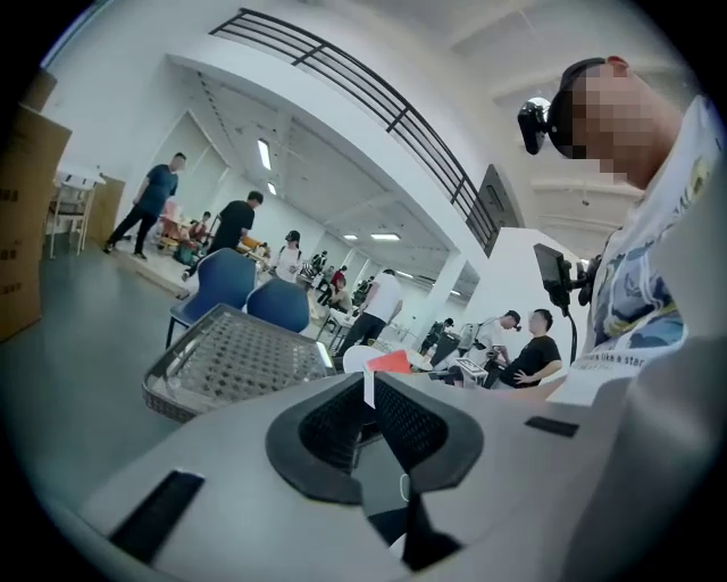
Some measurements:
* **front-most of the table at (x=239, y=357), the watermelon at (x=392, y=362):** the watermelon
* **front-most of the spot at pixel (x=373, y=330), the spot at pixel (x=449, y=197):** the spot at pixel (x=373, y=330)
* **front-most of the spot at pixel (x=328, y=157), the spot at pixel (x=317, y=171):** the spot at pixel (x=328, y=157)
* **front-most of the spot at pixel (x=304, y=317), the spot at pixel (x=427, y=157):** the spot at pixel (x=304, y=317)
* **the spot at pixel (x=467, y=148) distance from viewpoint:** 237cm
